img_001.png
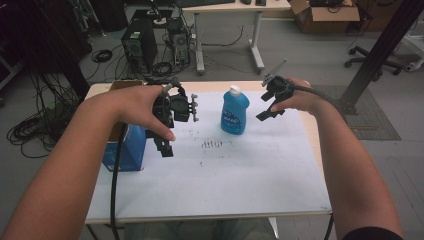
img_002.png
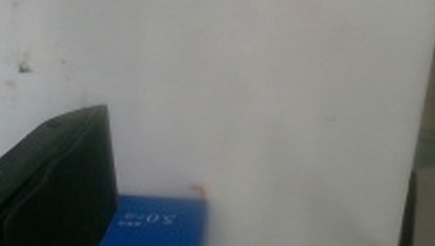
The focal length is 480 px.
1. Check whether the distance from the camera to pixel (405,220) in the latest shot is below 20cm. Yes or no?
No
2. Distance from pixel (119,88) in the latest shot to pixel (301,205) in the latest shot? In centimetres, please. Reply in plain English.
distance from pixel (301,205) in the latest shot to pixel (119,88) in the latest shot is roughly 14.7cm
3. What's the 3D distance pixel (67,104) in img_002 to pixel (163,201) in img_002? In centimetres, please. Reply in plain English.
As the crow flies, pixel (67,104) in img_002 to pixel (163,201) in img_002 is 8.9cm.
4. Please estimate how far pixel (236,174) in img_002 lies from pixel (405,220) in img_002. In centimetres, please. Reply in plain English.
Taking depth into account, pixel (236,174) in img_002 and pixel (405,220) in img_002 are 12.8cm apart.
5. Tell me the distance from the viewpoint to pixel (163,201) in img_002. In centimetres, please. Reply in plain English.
The estimated depth of pixel (163,201) in img_002 from the camera is 32.9cm.
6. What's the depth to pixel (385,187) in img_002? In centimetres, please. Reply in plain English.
Pixel (385,187) in img_002 sits 32.7cm from the camera.
